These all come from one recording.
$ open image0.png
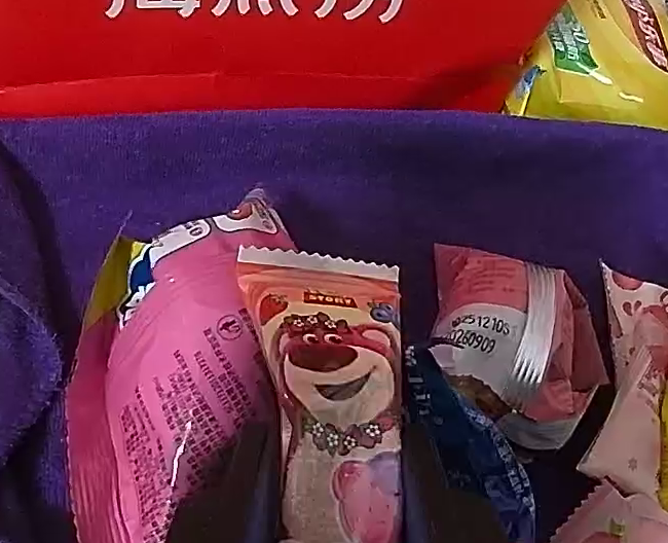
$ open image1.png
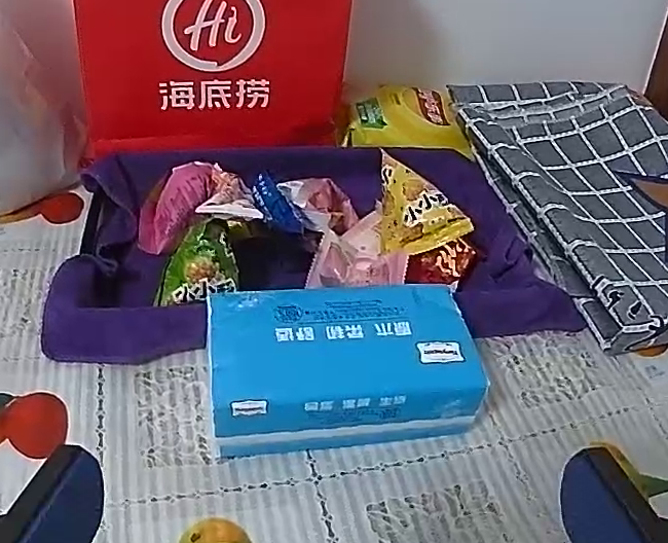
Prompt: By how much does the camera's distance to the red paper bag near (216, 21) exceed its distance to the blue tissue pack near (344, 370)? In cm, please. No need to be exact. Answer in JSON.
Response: {"estimate_cm": 14}

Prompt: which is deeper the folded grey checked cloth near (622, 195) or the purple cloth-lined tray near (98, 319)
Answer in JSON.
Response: {"estimate": "folded grey checked cloth"}

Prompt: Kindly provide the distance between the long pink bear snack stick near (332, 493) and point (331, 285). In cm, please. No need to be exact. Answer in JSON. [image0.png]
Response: {"estimate_cm": 5}

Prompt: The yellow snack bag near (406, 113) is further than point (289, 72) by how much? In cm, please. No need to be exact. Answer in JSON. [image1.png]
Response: {"estimate_cm": 10}

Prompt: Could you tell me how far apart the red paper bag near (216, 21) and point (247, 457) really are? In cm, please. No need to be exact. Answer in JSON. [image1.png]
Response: {"estimate_cm": 34}

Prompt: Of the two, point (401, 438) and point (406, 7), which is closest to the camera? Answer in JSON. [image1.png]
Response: {"estimate": "point (401, 438)"}

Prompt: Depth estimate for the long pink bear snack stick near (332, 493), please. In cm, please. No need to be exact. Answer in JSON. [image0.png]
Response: {"estimate_cm": 10}

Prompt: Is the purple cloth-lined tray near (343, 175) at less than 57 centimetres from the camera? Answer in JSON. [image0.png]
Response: {"estimate": true}

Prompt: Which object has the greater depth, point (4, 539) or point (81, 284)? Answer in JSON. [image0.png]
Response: {"estimate": "point (81, 284)"}

